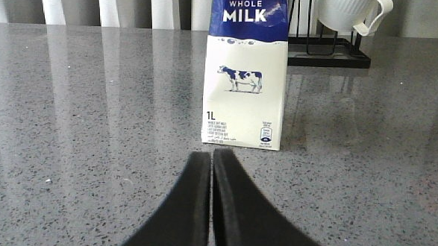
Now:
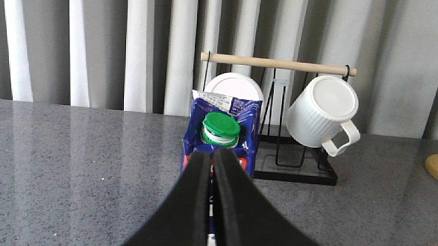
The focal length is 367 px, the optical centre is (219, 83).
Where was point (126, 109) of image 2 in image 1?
[155, 27]
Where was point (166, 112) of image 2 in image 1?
[194, 28]
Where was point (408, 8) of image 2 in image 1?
out of view
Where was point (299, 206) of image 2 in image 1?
[333, 81]
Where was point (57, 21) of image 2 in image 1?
out of view
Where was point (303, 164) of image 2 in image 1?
[334, 54]
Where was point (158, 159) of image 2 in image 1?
[190, 56]
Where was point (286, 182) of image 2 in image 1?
[318, 67]
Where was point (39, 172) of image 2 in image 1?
[78, 64]
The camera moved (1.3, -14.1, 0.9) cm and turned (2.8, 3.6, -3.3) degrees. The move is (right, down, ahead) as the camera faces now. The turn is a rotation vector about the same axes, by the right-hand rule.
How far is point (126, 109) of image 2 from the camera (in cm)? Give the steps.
In image 1: (155, 27)
Lens distortion: small
With the camera's turn undone = (155, 27) rotated by (-2.8, -3.6, 3.3) degrees = (134, 40)
Shift in y = 40 - 109 = -69 px
Pixels from centre = 40 - 83 = -43 px
Depth = (focal length · move down - pixels from centre · move ahead) / shift = (367 · (-14.1) - (-43) · 0.9) / (-69) = (-5174.7 - (-38.7)) / (-69) = -5136 / (-69) = 74.4 cm
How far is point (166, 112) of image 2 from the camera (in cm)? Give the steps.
In image 1: (194, 28)
Lens distortion: small
With the camera's turn undone = (194, 28) rotated by (-2.8, -3.6, 3.3) degrees = (174, 44)
Shift in y = 44 - 112 = -68 px
Pixels from centre = 44 - 83 = -39 px
Depth = (focal length · move down - pixels from centre · move ahead) / shift = (367 · (-14.1) - (-39) · 0.9) / (-68) = (-5174.7 - (-35.1)) / (-68) = -5139.6 / (-68) = 75.6 cm
